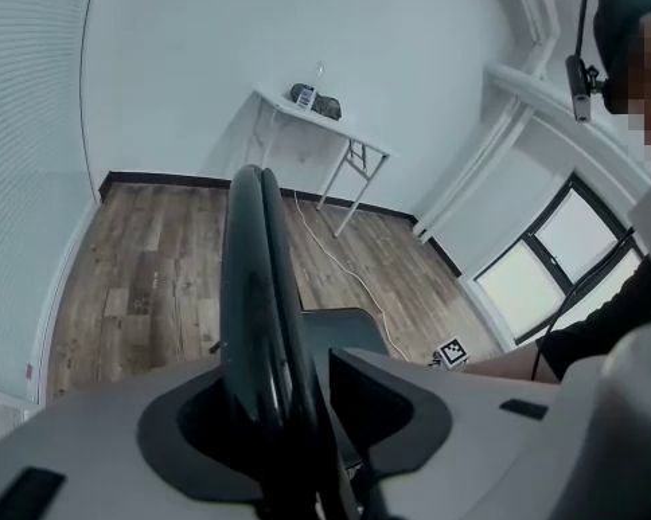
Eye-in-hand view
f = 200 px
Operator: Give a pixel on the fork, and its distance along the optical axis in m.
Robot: I can't tell, because I don't see any fork.
Operator: What depth does the camera see point (x=201, y=335) at (m)?
Robot: Its depth is about 0.706 m.
Operator: Can you see a small white table? Return a boolean.
Robot: True
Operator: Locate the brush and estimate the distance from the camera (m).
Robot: No brush in view, so I can't say.
Operator: Point (x=455, y=207) vs point (x=225, y=81): is the first one nearer the camera? Return a boolean.
Robot: False
